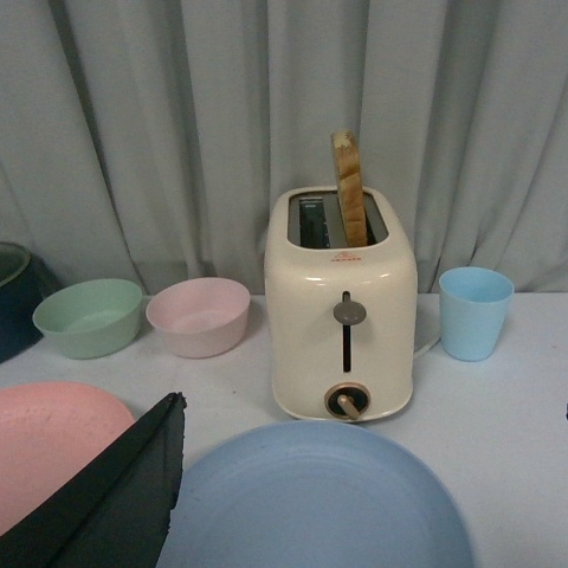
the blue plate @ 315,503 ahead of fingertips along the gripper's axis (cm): 15.3
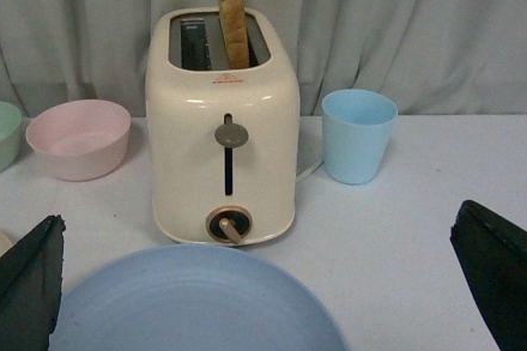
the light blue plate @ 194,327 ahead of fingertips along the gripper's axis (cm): 15.3
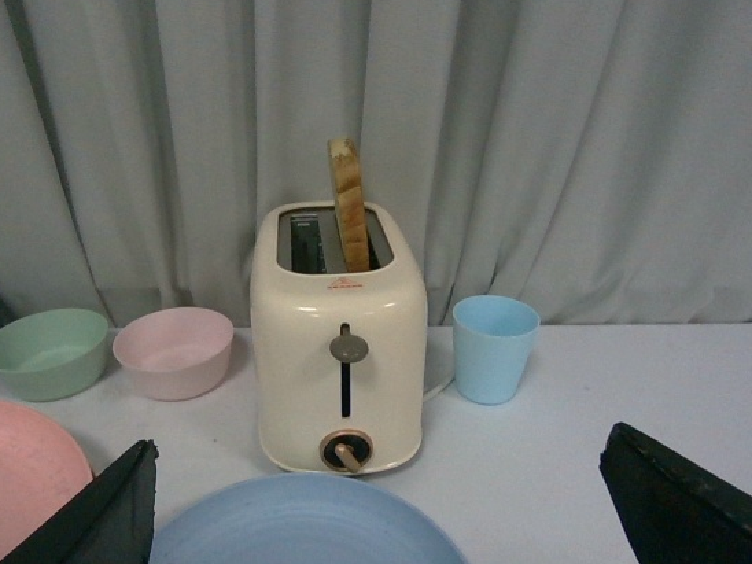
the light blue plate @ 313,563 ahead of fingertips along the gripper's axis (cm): 15.7
